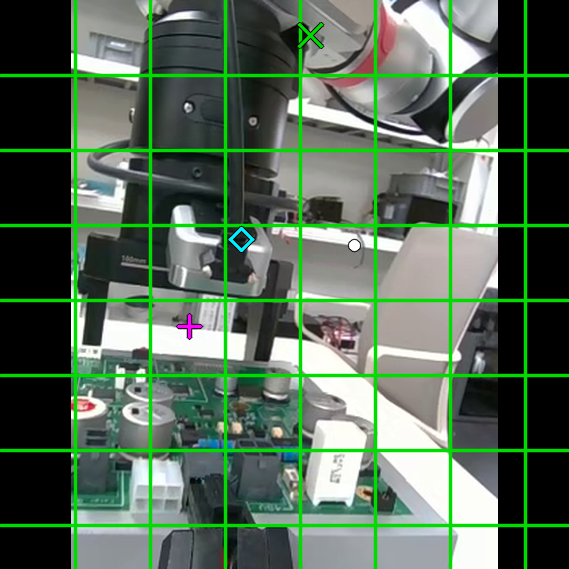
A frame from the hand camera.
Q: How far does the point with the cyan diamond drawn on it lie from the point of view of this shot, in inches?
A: The depth at the point with the cyan diamond drawn on it is 10 inches.
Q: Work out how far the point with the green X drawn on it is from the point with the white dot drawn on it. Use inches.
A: The direct distance between the point with the green X drawn on it and the point with the white dot drawn on it works out to 99 inches.
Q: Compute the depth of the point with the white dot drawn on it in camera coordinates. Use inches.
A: The camera sees the point with the white dot drawn on it at a depth of 111 inches.
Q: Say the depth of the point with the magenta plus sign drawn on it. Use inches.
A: The distance between the lens and the point with the magenta plus sign drawn on it is 113 inches.
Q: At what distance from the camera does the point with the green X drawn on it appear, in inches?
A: The estimated depth of the point with the green X drawn on it from the camera is 13 inches.
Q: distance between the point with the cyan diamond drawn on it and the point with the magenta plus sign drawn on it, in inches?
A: The Euclidean distance from the point with the cyan diamond drawn on it to the point with the magenta plus sign drawn on it measures 106 inches.
